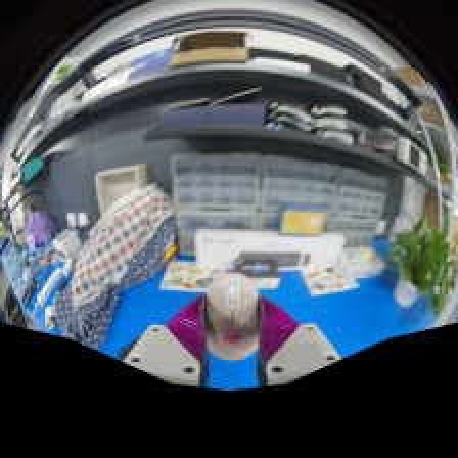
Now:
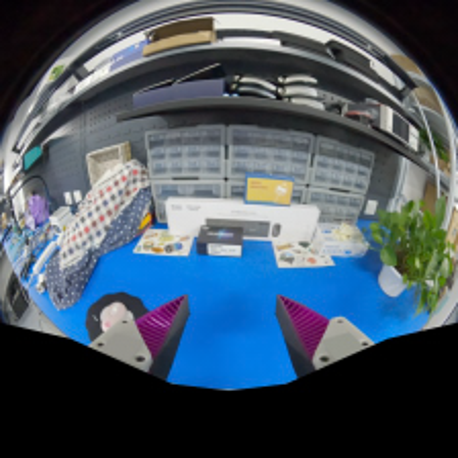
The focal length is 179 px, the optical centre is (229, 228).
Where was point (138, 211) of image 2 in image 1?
[162, 243]
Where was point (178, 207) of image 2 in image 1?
[211, 240]
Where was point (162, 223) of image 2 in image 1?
[188, 255]
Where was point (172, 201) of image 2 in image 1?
[204, 234]
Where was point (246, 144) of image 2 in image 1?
[281, 175]
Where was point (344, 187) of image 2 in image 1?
[363, 213]
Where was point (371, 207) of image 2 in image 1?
[380, 227]
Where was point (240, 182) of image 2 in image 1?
[272, 214]
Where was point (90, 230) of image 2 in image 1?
[109, 264]
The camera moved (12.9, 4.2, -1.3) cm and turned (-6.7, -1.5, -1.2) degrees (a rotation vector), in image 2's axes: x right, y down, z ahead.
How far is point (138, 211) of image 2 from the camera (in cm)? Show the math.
In image 1: (162, 243)
Lens distortion: too large to triangulate
Depth ~ 61.1 cm
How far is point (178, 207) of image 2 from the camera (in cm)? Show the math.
In image 1: (211, 240)
Lens distortion: small
Corrected for the turn = (211, 240) rotated by (6.7, 1.5, 1.2) degrees = (216, 219)
Disparity in x = 216 - 178 = 38 px
Pixels from centre = 216 - 229 = -13 px
Depth = (focal length * move right - pixels from centre * move ahead) / disparity = (179 * 12.9 - (-13) * (-1.3)) / 38 = (2309.1 - 16.9) / 38 = 2292.2 / 38 = 60.3 cm
